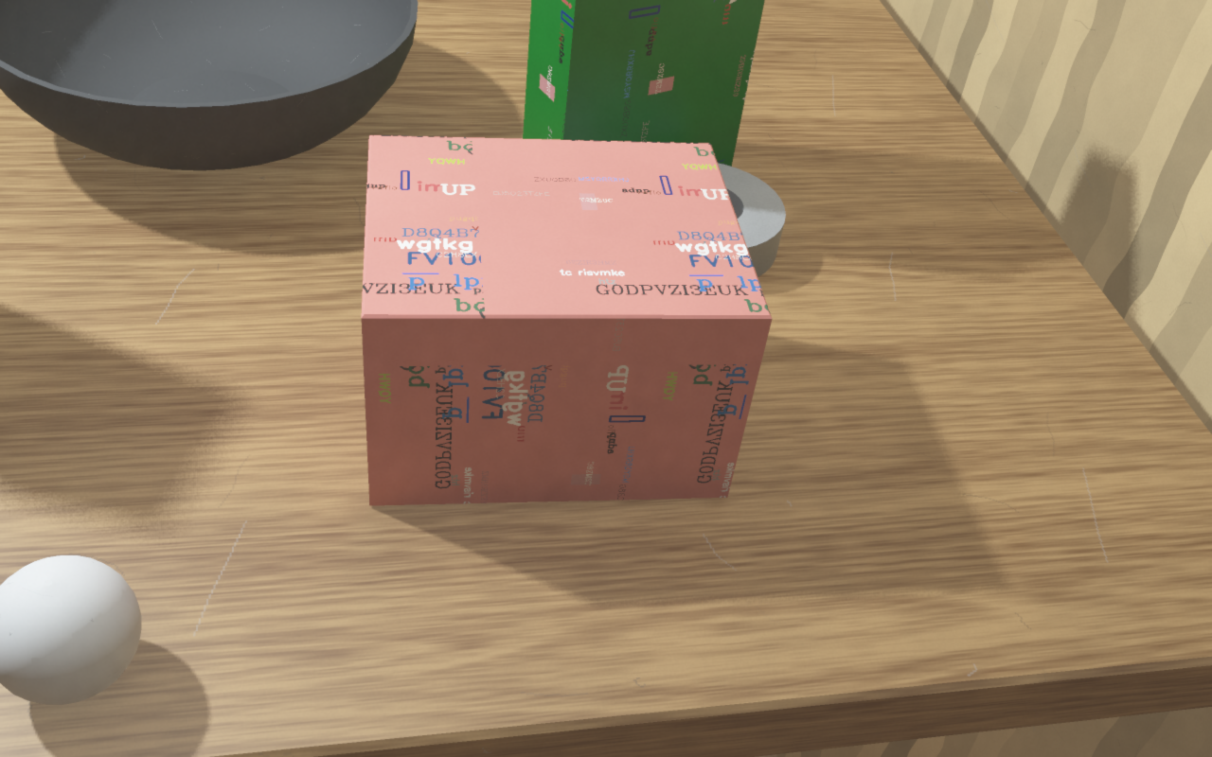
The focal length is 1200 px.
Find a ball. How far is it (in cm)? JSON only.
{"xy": [65, 629], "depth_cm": 30.8}
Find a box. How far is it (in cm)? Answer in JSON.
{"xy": [554, 322], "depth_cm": 35.1}
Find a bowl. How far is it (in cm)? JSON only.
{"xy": [200, 71], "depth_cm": 58.6}
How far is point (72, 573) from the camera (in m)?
0.32
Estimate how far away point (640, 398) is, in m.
0.38
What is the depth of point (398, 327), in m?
0.35
